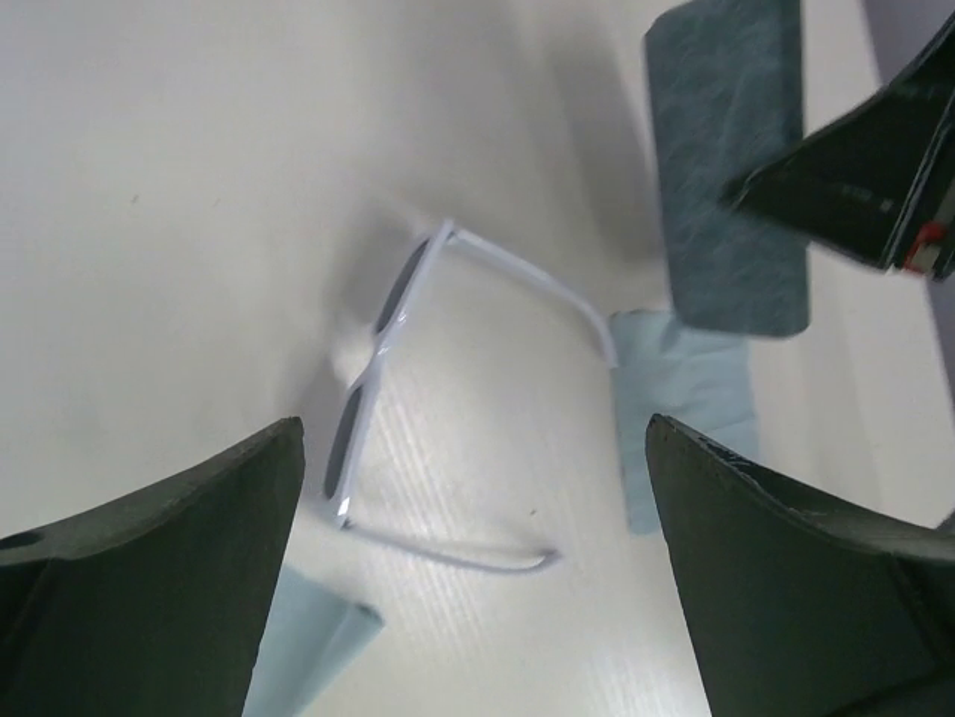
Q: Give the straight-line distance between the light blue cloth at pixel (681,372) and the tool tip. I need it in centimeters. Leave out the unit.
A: 27.7
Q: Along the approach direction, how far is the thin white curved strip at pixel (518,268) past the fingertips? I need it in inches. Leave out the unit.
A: 6.6
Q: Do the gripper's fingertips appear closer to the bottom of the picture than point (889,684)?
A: no
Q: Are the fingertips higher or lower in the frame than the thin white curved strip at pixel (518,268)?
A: lower
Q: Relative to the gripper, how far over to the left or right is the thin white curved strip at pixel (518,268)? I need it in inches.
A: 1.0 right
